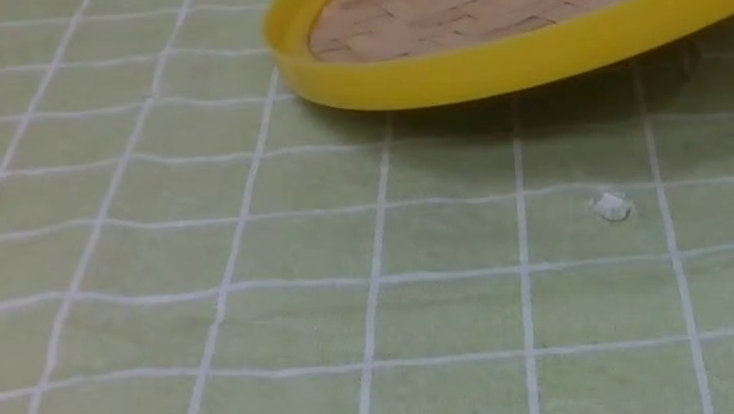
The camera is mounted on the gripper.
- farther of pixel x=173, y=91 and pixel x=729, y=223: pixel x=173, y=91
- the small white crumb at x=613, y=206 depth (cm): 37.6
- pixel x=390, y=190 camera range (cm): 39.7
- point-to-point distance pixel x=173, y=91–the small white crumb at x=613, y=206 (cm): 17.8
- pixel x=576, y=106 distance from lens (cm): 42.6
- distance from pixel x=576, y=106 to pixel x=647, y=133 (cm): 3.1
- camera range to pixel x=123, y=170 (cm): 42.5
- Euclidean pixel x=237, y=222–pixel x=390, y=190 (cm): 5.0
